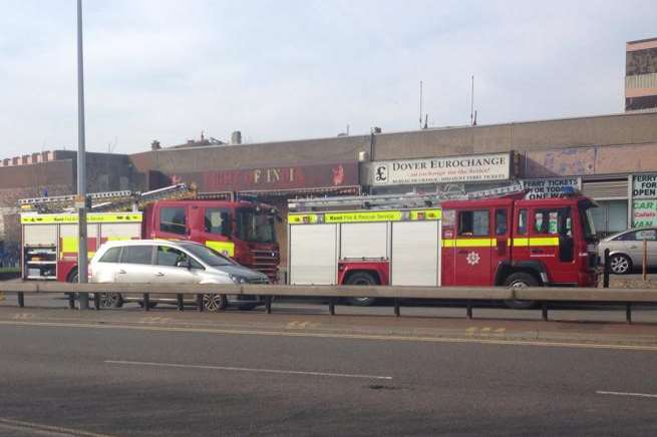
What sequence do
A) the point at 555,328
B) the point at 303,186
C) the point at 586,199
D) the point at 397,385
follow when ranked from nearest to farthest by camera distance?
the point at 397,385
the point at 555,328
the point at 586,199
the point at 303,186

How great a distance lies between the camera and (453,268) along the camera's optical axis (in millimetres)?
19312

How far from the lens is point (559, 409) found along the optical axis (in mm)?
7691

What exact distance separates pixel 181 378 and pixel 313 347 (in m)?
2.87

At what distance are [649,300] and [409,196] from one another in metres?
8.64

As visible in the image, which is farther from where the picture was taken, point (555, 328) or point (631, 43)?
point (631, 43)

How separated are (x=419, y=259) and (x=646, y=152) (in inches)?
630

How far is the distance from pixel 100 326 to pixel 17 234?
29.7 m

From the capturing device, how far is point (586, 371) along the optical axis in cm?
966

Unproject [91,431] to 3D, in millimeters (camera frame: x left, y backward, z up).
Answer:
(2164, -7152, -1948)

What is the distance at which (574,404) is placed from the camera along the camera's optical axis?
7.90m

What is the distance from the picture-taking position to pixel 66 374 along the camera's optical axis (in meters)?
10.2

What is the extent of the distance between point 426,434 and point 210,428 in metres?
1.98

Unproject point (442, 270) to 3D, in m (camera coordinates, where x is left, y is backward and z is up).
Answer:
(-2.85, -19.50, -1.29)

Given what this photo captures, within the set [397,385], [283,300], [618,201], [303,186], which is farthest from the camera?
[303,186]

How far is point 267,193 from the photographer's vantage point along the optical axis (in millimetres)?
39719

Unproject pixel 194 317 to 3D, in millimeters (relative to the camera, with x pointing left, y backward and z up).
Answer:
(2680, -15602, -1970)

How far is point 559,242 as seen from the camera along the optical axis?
1817cm

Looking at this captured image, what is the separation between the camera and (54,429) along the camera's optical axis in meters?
7.26

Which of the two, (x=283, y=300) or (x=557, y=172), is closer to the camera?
(x=283, y=300)

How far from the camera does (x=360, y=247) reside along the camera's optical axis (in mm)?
20750

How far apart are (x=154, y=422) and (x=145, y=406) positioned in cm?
74

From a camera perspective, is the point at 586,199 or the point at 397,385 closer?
the point at 397,385
